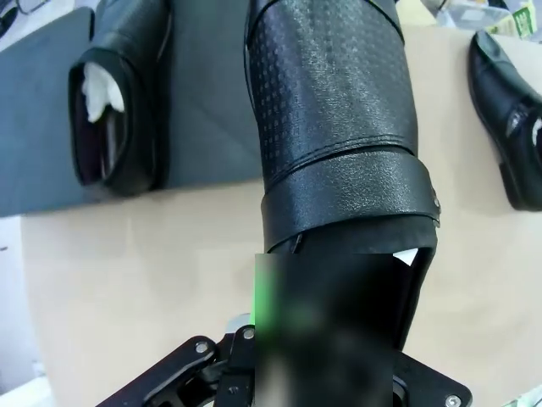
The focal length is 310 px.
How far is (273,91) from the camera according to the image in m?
0.109

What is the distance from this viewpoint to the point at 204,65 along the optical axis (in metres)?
0.290

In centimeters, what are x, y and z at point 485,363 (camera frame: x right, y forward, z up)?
(30.5, 32.7, -22.2)

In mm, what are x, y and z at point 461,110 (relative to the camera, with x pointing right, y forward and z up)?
(261, 358, 136)

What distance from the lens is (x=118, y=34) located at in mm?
209

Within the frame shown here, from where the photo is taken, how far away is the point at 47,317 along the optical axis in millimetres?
376

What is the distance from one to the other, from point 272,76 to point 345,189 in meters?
0.052

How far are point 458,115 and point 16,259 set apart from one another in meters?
2.087

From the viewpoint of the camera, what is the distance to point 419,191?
93 millimetres

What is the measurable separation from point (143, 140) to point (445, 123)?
14.39 inches

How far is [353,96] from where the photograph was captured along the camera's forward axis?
9.8 centimetres

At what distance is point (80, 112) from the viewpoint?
0.236 m

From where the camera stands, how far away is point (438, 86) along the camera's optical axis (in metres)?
0.362

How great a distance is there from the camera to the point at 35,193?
12.42 inches

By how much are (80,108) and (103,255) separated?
8.54 inches

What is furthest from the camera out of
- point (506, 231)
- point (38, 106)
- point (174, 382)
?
point (506, 231)

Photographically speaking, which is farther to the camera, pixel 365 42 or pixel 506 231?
pixel 506 231

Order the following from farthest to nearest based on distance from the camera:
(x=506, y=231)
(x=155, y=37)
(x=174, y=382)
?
(x=506, y=231) > (x=155, y=37) > (x=174, y=382)

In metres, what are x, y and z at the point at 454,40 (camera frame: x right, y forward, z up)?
(0.278, 0.365, 0.258)

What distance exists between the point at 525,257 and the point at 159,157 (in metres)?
0.500

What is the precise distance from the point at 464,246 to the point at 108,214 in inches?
18.69

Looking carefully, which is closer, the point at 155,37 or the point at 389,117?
the point at 389,117

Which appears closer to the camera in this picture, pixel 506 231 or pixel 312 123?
pixel 312 123
